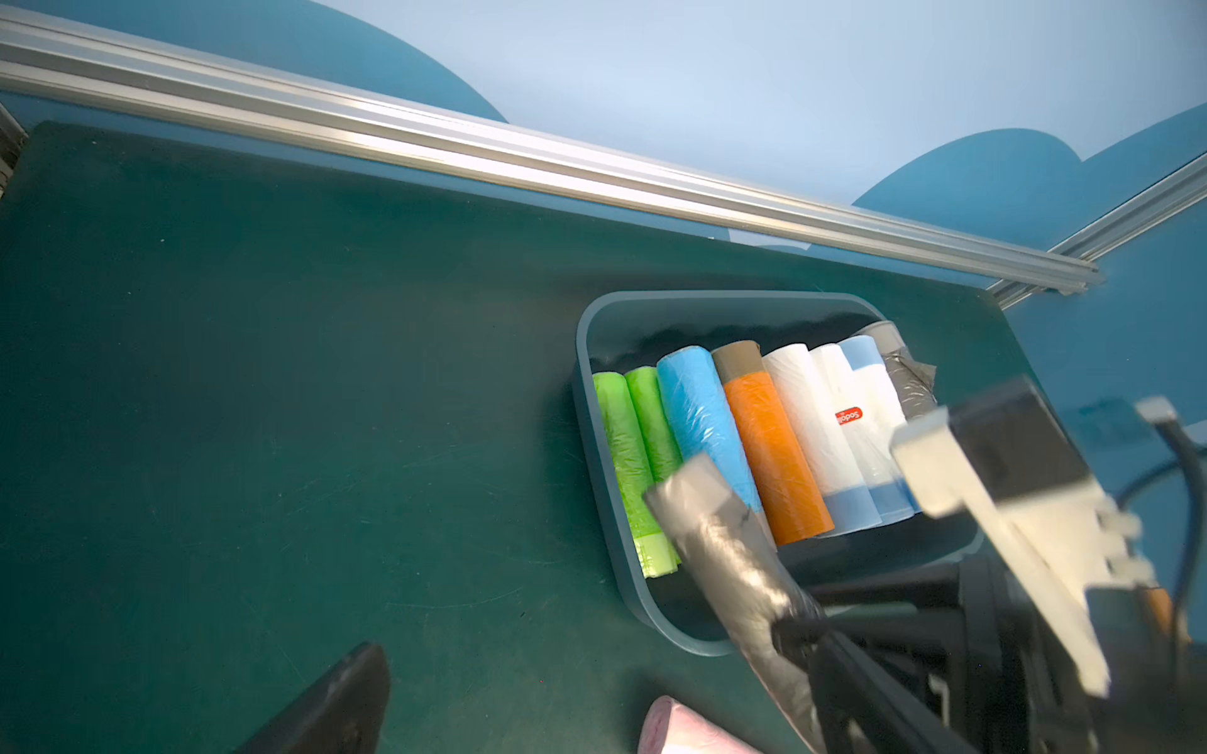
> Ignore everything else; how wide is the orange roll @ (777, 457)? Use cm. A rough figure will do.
I'd estimate 4 cm.
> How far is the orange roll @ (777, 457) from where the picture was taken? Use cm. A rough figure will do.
Maybe 30 cm.
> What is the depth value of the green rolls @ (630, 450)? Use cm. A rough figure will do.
The depth is 31 cm.
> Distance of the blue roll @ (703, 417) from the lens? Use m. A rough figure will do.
Somewhere near 0.30 m.
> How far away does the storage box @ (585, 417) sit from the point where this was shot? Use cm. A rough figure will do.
Roughly 30 cm.
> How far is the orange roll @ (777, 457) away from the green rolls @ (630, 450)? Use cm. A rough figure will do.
approx 10 cm
